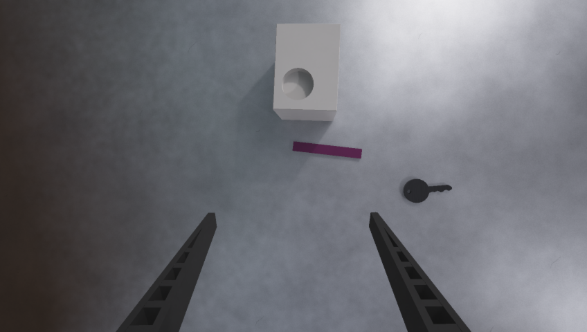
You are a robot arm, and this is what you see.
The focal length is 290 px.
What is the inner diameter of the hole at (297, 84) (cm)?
2.7
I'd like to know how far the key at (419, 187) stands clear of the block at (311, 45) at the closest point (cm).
10.0
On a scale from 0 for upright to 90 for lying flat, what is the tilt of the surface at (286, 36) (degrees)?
90
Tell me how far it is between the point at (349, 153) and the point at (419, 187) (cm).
7.9
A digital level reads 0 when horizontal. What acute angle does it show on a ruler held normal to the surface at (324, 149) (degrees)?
90
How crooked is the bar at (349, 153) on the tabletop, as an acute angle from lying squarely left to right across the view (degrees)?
7
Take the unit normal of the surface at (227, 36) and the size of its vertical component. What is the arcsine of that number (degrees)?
90
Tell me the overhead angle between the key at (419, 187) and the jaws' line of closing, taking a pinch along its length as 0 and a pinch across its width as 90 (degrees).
23
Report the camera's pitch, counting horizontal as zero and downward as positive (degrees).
85
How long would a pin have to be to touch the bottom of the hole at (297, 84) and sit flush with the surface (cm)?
1.0
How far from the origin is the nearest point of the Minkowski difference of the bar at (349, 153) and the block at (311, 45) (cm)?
2.3
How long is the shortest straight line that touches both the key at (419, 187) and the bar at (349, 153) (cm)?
5.3
